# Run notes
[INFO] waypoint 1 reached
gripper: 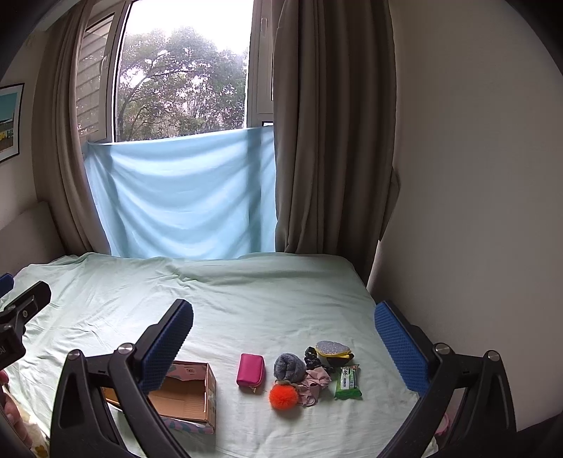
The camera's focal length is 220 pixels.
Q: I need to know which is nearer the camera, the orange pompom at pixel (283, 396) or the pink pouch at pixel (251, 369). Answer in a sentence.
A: In this photo, of the orange pompom at pixel (283, 396) and the pink pouch at pixel (251, 369), the one closer to the camera is the orange pompom.
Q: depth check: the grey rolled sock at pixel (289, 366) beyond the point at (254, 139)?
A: Nope.
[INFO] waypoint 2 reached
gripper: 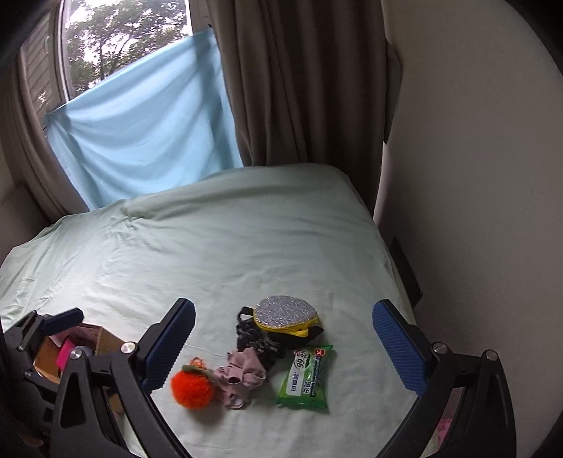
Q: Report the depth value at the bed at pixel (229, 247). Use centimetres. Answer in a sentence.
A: From the viewpoint of this photo, the bed at pixel (229, 247) is 51.3 centimeters away.
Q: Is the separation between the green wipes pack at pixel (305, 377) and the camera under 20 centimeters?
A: Nope.
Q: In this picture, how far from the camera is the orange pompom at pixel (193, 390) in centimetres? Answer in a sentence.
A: The range from the camera to the orange pompom at pixel (193, 390) is 24.7 centimeters.
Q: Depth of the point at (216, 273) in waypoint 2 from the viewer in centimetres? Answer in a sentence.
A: The z-distance from the camera to the point at (216, 273) in waypoint 2 is 46.6 centimeters.
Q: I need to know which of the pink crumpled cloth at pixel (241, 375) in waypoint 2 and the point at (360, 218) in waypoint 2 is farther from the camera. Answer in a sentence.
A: Seen from the camera, of the pink crumpled cloth at pixel (241, 375) in waypoint 2 and the point at (360, 218) in waypoint 2 the further one is the point at (360, 218) in waypoint 2.
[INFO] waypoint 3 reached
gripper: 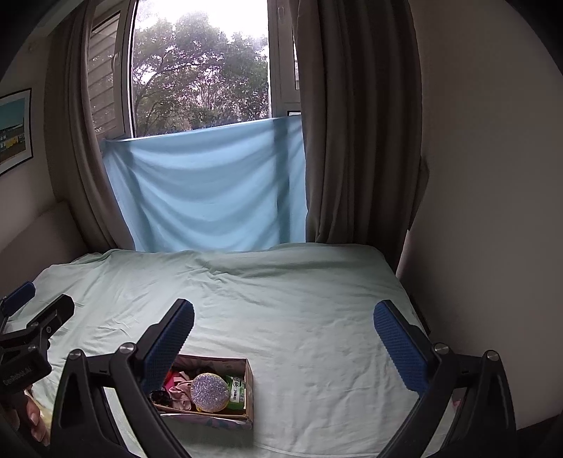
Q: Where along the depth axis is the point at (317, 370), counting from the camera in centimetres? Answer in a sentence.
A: By my estimate, the point at (317, 370) is 53.6 centimeters from the camera.
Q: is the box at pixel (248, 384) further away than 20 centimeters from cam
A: Yep.
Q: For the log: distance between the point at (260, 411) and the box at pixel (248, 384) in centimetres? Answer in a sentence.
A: The segment joining the point at (260, 411) and the box at pixel (248, 384) has a length of 9.9 centimeters.
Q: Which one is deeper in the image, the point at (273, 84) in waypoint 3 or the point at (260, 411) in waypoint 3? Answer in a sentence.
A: Comparing the point at (273, 84) in waypoint 3 and the point at (260, 411) in waypoint 3, the more distant object is the point at (273, 84) in waypoint 3.
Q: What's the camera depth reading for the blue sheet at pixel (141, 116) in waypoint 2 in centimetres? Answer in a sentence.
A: In camera coordinates, the blue sheet at pixel (141, 116) in waypoint 2 has a depth of 71.3 centimeters.
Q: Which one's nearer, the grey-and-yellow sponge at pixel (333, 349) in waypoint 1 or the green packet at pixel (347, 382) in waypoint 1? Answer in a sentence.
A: When the grey-and-yellow sponge at pixel (333, 349) in waypoint 1 and the green packet at pixel (347, 382) in waypoint 1 are compared by distance to the camera, the closer is the green packet.
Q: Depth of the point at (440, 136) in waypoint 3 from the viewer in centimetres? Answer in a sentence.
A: The camera sees the point at (440, 136) in waypoint 3 at a depth of 62.1 centimeters.
